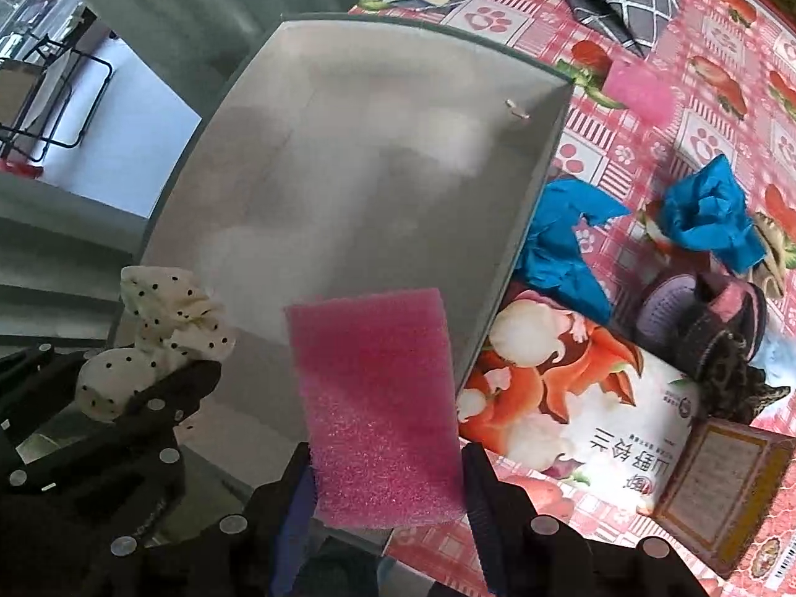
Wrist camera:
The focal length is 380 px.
Camera distance of the flower-printed packet (inches)? Round it.
Roughly 7 inches
0.92 inches: is the pink foam block wider than that? (yes/no)
Yes
